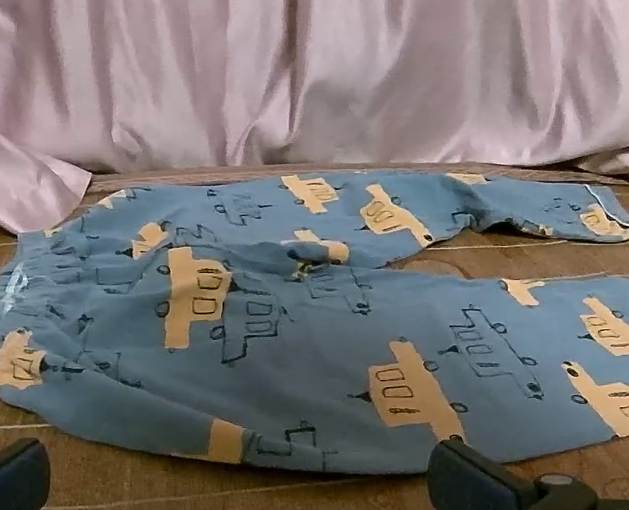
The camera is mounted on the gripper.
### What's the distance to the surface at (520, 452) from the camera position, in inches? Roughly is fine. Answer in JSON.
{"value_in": 10}

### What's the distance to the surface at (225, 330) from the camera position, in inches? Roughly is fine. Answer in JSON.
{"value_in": 13}

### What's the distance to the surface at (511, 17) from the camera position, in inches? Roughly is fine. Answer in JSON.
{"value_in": 24}

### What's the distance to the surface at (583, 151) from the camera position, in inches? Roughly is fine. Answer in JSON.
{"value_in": 26}

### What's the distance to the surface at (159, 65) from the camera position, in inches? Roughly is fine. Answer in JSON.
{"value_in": 23}

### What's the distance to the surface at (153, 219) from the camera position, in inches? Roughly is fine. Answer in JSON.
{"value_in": 19}

